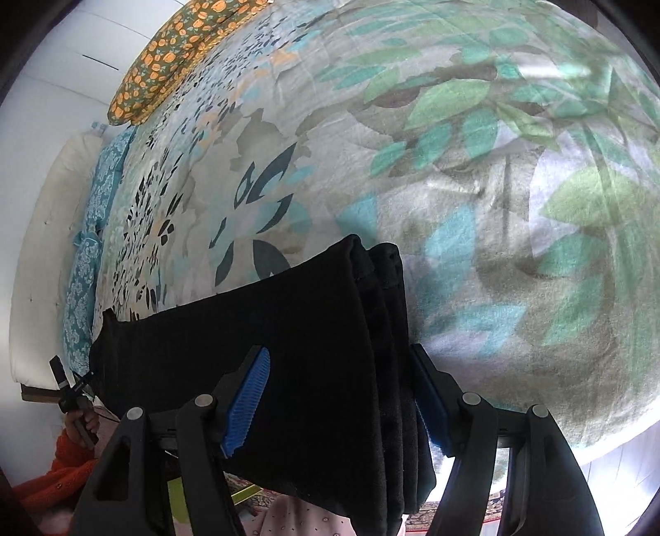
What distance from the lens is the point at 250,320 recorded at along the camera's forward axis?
14.8 cm

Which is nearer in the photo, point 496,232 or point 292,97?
point 496,232

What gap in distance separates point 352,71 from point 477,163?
0.496ft

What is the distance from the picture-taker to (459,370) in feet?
0.314

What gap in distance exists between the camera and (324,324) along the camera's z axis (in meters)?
0.114

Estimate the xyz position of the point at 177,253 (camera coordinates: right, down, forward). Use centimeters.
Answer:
(-18.1, -3.6, 25.4)

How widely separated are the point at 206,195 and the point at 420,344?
0.260m

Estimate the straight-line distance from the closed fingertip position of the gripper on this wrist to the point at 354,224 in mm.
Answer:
71

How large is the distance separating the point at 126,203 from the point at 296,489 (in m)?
0.893

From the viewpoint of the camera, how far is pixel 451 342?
100mm

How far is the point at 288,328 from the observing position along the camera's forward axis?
0.420 feet

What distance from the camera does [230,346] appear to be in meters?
0.156

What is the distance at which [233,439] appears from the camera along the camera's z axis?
0.212 feet

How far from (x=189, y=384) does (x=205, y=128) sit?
36.8 centimetres

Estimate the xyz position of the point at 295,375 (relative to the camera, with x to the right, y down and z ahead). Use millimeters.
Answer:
(-19, 45, 119)

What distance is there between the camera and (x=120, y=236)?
556mm

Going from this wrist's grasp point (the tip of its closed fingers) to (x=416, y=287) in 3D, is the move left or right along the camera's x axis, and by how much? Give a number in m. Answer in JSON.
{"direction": "right", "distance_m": 0.037}

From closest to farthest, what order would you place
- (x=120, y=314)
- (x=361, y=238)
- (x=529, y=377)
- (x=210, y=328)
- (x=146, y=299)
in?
(x=529, y=377) → (x=361, y=238) → (x=210, y=328) → (x=146, y=299) → (x=120, y=314)

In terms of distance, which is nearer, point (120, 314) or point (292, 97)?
point (292, 97)

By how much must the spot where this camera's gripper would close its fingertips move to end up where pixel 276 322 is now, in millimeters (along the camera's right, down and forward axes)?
(-33, -16, 5)

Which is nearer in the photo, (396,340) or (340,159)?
(396,340)

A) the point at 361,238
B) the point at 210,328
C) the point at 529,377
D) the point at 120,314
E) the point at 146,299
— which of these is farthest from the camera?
the point at 120,314

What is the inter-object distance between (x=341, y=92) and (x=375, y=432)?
23.0 cm

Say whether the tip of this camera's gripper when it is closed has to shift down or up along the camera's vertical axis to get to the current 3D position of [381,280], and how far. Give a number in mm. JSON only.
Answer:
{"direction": "up", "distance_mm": 38}

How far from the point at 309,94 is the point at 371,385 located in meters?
0.242

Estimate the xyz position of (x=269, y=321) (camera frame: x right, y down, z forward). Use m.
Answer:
(-0.036, 0.021, 0.138)

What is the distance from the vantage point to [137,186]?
0.521m
